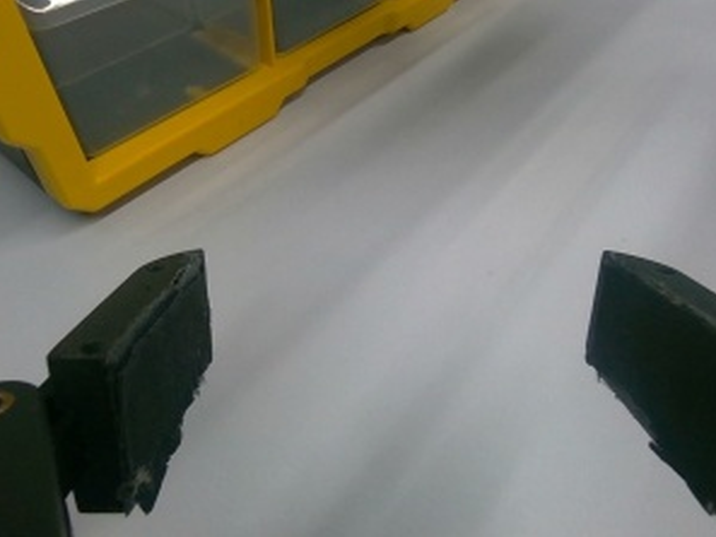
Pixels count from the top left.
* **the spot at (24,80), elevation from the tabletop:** 0.08 m.
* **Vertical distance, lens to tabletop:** 0.19 m.
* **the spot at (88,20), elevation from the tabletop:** 0.09 m.
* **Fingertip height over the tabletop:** 0.10 m.
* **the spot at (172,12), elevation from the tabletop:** 0.08 m.
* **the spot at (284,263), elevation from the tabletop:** 0.00 m.
